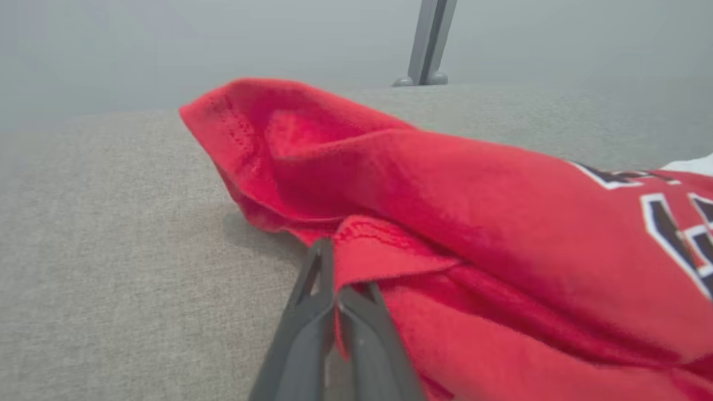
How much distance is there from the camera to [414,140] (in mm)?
112

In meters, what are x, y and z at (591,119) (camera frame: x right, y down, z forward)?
(0.202, -0.070, 0.315)

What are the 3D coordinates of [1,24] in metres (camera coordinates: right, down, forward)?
(-0.443, -0.223, 0.421)

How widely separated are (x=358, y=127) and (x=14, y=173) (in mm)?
230

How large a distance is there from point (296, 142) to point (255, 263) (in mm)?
65

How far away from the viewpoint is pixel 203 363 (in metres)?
0.131

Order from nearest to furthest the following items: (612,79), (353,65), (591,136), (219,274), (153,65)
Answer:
(219,274) < (591,136) < (612,79) < (153,65) < (353,65)

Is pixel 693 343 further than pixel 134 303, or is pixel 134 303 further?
pixel 134 303

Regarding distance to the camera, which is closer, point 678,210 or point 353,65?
point 678,210

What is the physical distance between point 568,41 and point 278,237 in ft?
2.453

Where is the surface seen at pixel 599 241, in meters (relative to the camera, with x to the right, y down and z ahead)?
(0.069, 0.012, 0.101)

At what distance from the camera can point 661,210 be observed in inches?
4.71

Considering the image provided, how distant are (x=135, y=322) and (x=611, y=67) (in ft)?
3.091

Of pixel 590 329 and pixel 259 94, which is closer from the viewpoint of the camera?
pixel 590 329

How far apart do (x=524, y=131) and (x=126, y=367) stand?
0.963 feet

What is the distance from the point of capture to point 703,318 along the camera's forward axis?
0.095 metres

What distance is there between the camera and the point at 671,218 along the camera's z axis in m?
0.120

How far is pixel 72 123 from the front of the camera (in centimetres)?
26.0

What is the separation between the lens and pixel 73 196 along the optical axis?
0.195 metres

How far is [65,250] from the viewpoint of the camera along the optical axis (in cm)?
16.4

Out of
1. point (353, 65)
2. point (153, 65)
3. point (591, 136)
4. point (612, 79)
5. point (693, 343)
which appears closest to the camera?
point (693, 343)

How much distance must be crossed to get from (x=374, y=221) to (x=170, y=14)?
509 mm

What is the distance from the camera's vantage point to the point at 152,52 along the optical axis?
499 millimetres
